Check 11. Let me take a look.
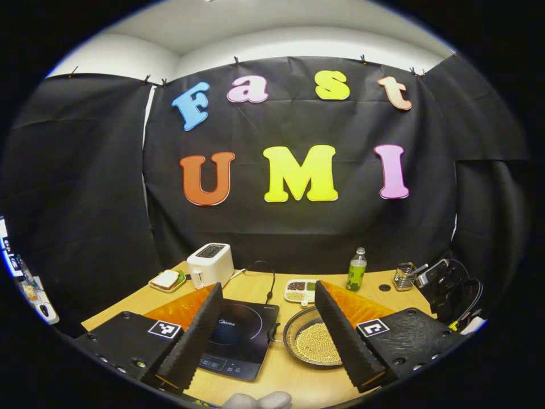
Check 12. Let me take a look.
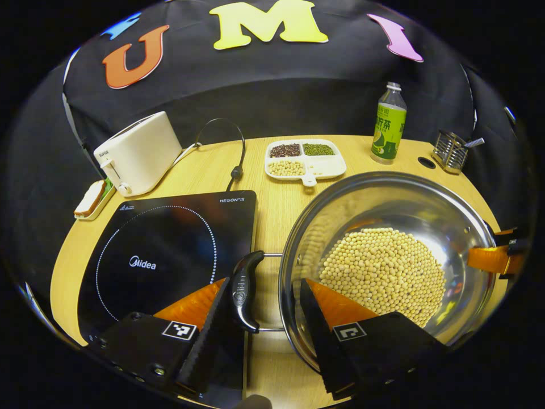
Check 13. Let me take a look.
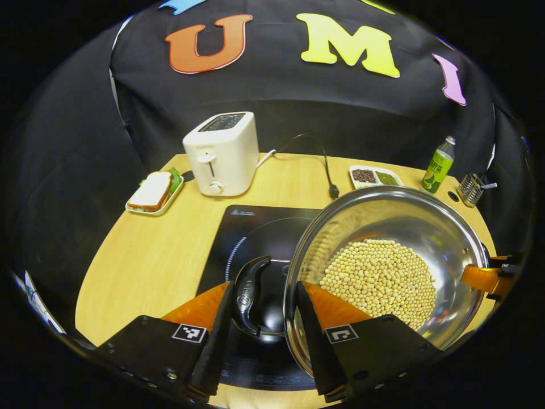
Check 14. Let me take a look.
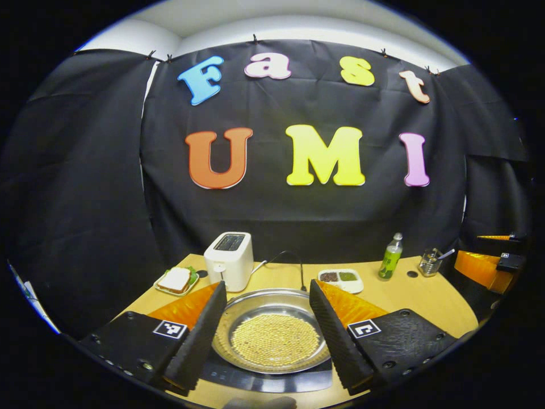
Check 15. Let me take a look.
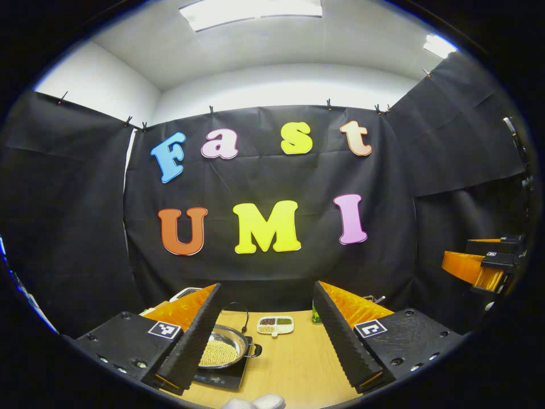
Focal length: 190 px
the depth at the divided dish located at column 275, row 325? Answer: About 607 millimeters.
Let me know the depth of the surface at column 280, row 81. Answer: Looks like 1210 millimeters.
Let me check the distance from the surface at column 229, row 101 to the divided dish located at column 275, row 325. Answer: It comes to 1734 millimeters.
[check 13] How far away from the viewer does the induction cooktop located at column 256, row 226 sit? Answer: Estimated at 276 millimeters.
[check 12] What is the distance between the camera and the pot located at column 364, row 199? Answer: About 186 millimeters.
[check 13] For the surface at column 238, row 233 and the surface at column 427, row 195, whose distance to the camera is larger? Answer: The surface at column 238, row 233 is the farther one.
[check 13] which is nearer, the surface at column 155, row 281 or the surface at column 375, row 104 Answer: The surface at column 155, row 281, I think.
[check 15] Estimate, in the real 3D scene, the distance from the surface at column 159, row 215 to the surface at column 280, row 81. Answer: roughly 1481 millimeters
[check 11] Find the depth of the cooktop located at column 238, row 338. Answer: 327 millimeters, roughly.
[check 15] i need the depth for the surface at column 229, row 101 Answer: I'd say 1270 millimeters.
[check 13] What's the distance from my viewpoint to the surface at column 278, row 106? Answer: It's roughly 494 millimeters from the lens.
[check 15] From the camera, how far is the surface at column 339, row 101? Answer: Close to 1115 millimeters.
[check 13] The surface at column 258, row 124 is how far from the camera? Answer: That's 542 millimeters.
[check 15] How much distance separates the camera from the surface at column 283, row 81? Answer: The camera is 1206 millimeters from the surface at column 283, row 81.
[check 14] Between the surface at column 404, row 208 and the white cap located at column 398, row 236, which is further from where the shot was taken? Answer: The surface at column 404, row 208 is farther.
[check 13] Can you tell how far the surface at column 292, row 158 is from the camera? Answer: Maybe 522 millimeters.
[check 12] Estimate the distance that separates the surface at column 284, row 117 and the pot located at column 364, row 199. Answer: Close to 433 millimeters.
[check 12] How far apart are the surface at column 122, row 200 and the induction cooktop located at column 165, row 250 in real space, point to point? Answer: Estimated: 300 millimeters.
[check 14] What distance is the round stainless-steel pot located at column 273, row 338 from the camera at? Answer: About 289 millimeters.
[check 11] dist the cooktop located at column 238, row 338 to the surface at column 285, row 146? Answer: 856 millimeters or so.
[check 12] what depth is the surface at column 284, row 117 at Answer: Roughly 497 millimeters from the viewpoint.
